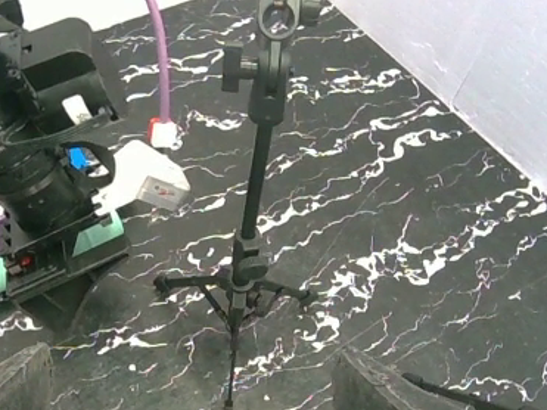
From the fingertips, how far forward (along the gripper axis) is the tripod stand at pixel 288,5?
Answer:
207 mm
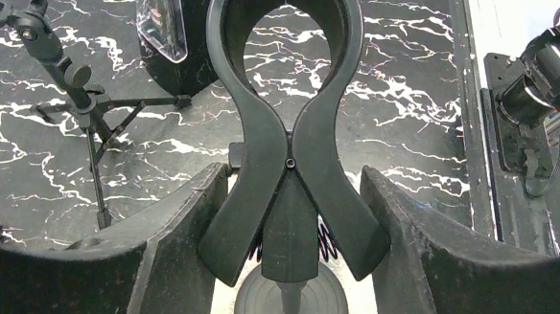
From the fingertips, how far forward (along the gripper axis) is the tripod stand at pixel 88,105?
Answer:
166 mm
